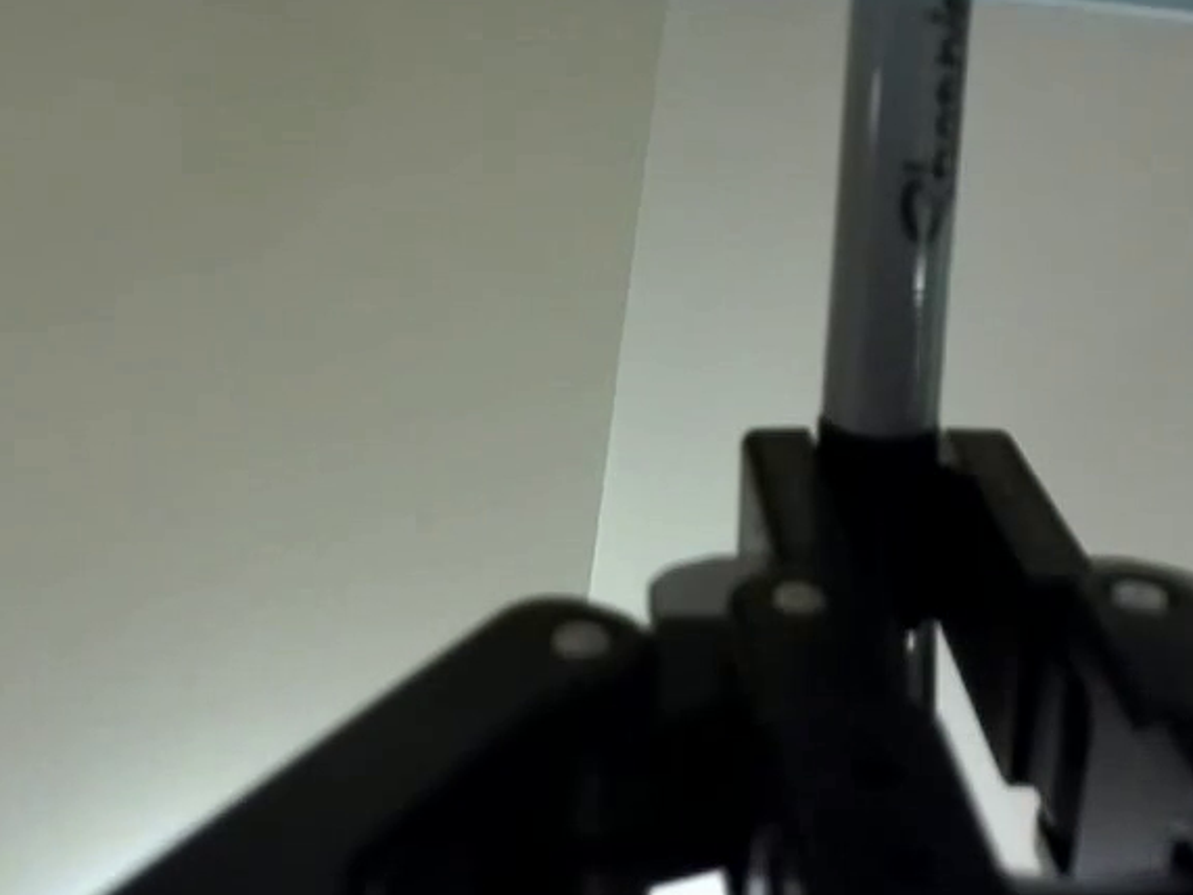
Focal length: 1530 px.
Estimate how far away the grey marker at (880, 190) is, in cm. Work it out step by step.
Actual span ≈ 1.1 cm
Edges: (838, 188), (952, 196)
Span in the image = √((952 − 838)² + (196 − 188)²) = 114 px
Distance from the camera = focal length × actual span ÷ span in the image = 1530 × 1.1 ÷ 114 = 14.8 cm
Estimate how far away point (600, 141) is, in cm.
157.5
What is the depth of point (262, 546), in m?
1.485
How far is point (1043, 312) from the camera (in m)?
1.306
